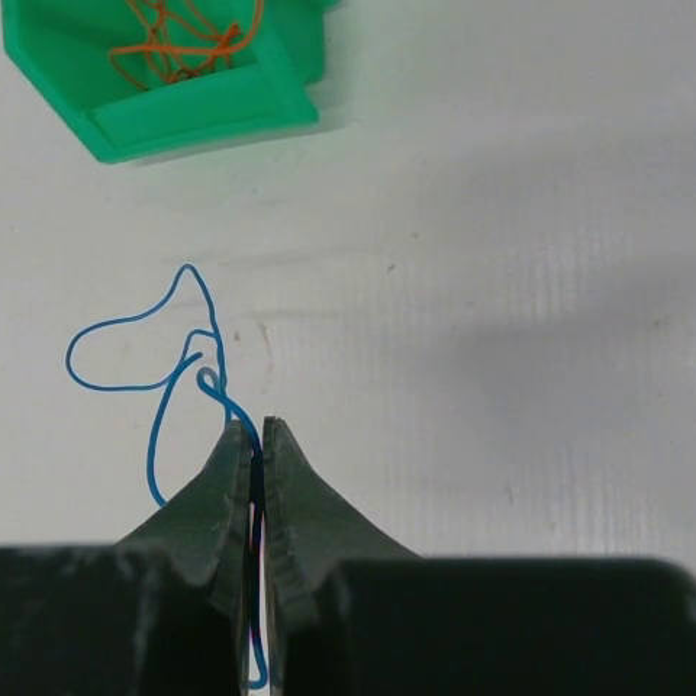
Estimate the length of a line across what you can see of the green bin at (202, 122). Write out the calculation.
Actual span ≈ 12.5 cm
Opposite edges: (31, 81), (318, 81)
Span in the image = 318 − 31 = 287 px
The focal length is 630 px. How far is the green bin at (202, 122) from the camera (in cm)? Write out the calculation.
Distance from the camera = focal length × actual span / span in the image = 630 × 12.5 / 287 = 27.4 cm
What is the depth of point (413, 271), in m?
0.258
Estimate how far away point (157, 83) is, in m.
0.313
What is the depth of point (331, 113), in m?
0.271
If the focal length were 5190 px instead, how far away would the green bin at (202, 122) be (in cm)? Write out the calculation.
Distance from the camera = focal length × actual span / span in the image = 5190 × 12.5 / 287 = 226.0 cm
